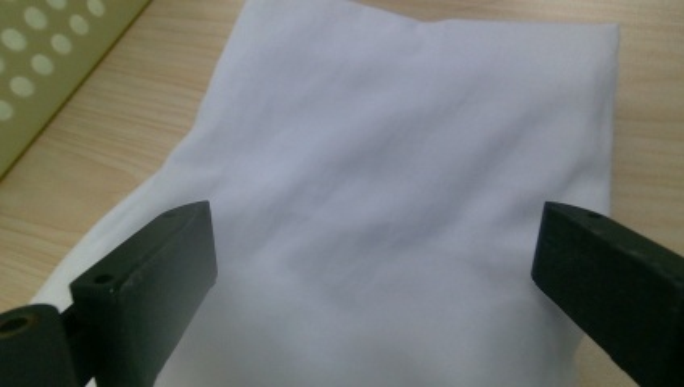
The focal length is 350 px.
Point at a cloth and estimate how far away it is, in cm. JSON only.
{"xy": [387, 160], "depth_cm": 13.1}
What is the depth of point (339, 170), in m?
0.133
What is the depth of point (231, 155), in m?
0.144
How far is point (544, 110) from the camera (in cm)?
12.5
